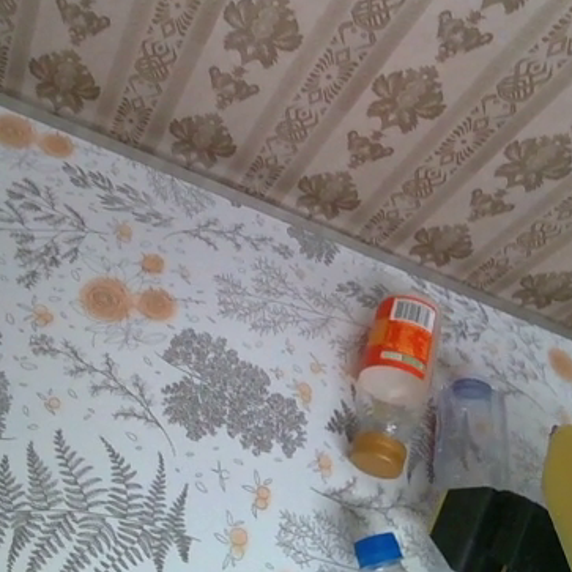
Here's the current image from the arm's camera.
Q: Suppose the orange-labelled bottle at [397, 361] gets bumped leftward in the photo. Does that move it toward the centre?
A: Yes.
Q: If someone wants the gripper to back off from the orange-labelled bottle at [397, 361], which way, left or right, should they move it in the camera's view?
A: Left.
